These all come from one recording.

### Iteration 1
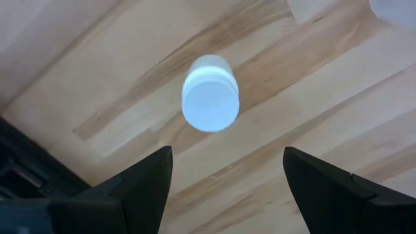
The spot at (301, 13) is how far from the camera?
About 172 mm from the camera.
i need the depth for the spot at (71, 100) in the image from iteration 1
206 mm or so.

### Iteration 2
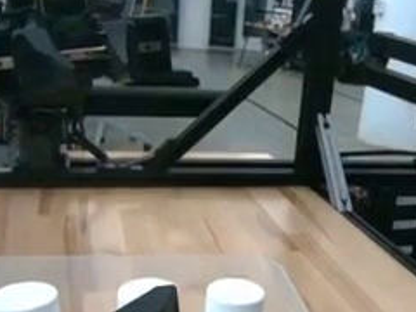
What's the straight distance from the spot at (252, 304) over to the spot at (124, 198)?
Just about 429 mm.
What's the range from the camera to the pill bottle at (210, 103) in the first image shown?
Its depth is about 130 mm.
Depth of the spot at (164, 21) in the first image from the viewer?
About 176 mm from the camera.
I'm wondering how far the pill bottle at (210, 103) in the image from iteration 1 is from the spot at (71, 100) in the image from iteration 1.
approx 157 mm
